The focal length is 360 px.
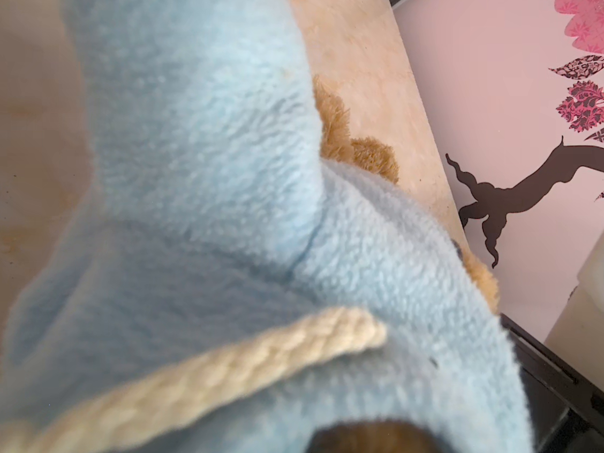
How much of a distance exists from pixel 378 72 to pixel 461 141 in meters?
0.264

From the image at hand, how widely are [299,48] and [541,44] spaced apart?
76.3 centimetres

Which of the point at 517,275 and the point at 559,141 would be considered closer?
the point at 559,141

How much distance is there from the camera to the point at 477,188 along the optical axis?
72.1cm

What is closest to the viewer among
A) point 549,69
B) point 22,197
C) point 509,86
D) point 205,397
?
point 205,397

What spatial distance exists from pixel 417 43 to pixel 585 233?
51.6 cm

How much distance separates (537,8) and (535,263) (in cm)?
47.2

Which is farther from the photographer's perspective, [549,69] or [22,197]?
[549,69]

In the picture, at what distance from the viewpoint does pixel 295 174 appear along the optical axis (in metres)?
0.058

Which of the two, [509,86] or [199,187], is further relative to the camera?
[509,86]

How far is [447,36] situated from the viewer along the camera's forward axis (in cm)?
71.0

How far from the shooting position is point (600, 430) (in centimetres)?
6.7

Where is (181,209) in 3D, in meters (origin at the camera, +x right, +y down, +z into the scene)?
(-0.017, -0.003, 0.058)

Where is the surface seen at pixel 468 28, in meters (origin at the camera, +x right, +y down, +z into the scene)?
(0.350, -0.392, 0.679)

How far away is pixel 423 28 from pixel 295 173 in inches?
33.20

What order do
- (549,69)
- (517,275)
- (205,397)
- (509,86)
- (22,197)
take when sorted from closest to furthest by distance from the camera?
(205,397) → (22,197) → (549,69) → (509,86) → (517,275)

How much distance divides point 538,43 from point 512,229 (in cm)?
34.9

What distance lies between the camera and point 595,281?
0.326ft

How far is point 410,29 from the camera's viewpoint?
30.08 inches

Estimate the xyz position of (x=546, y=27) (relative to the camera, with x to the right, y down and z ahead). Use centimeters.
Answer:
(46.3, -35.6, 58.2)

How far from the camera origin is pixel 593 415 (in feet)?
0.228

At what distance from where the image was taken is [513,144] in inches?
25.84

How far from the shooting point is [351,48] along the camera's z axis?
548 millimetres
